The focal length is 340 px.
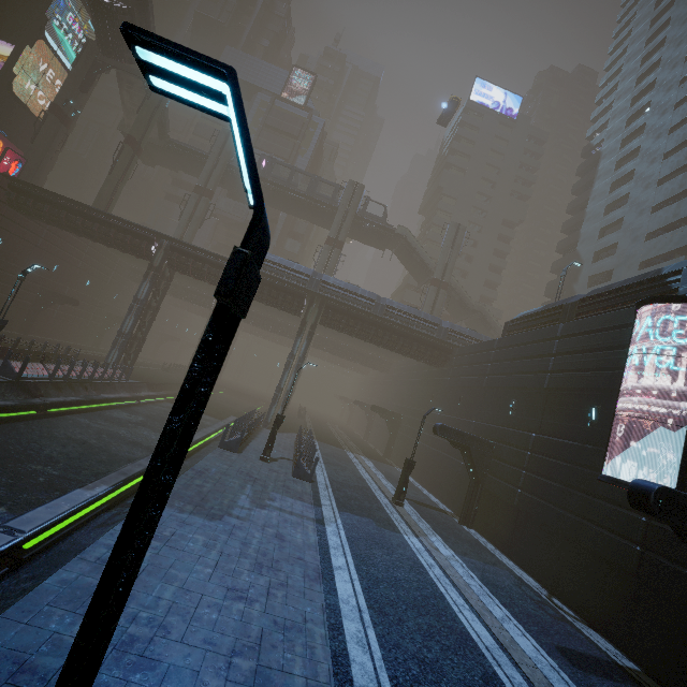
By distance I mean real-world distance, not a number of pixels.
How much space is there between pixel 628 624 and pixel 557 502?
14.0 feet

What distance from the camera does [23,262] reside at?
31.6 m

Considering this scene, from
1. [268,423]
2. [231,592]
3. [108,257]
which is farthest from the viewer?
[108,257]

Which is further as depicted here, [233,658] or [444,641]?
[444,641]

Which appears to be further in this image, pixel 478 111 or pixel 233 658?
pixel 478 111

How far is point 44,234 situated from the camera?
32469mm

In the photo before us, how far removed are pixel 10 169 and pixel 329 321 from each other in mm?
39872

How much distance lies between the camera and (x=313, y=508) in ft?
44.4

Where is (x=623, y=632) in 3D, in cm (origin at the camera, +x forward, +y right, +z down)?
(1062, 865, 895)

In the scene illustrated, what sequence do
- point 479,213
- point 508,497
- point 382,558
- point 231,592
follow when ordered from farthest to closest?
1. point 479,213
2. point 508,497
3. point 382,558
4. point 231,592

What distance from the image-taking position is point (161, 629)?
548cm

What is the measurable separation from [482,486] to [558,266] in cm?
3647

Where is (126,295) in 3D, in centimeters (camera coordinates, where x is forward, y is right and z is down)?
(4922, -3115, -684)

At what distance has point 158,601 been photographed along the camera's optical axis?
19.8 feet

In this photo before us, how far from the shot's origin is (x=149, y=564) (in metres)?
6.93

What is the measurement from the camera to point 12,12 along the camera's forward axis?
34.6 metres

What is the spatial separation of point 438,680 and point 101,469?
12.8 metres

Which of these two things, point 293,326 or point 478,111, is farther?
point 478,111

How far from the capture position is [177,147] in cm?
4291

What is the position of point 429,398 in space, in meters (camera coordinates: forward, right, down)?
(32.47, 8.17, 5.23)

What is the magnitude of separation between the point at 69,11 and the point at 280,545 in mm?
57665

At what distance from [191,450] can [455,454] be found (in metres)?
16.9

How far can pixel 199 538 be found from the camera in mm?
8500
